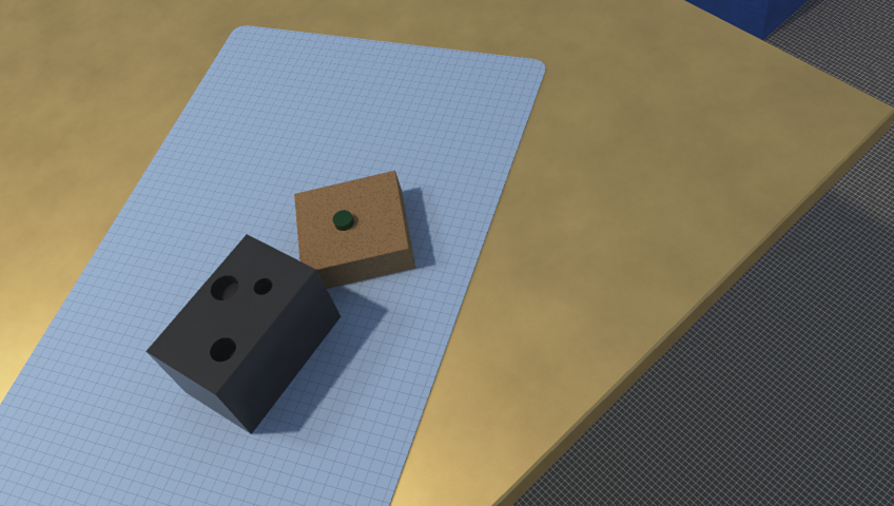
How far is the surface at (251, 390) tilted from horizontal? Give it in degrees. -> about 90 deg
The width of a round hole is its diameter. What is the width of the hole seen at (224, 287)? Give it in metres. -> about 0.021 m
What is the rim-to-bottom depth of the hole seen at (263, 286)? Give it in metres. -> about 0.016 m
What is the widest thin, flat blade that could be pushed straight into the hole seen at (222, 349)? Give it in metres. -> about 0.019 m
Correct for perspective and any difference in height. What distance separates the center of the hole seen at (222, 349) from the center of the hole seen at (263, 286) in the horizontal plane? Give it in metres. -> about 0.054 m
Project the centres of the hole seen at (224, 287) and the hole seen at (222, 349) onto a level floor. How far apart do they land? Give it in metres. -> about 0.051 m
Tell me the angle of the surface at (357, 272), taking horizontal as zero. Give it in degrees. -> about 90 deg
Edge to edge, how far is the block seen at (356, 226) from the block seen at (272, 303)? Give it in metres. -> about 0.006 m
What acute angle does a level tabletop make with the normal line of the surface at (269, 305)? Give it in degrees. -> about 90 deg
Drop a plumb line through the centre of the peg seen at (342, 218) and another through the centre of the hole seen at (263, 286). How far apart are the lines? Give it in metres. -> about 0.092 m
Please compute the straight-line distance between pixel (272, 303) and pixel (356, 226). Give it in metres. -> about 0.110 m
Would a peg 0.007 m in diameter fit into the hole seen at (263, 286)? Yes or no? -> yes
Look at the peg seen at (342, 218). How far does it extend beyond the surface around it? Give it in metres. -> about 0.007 m
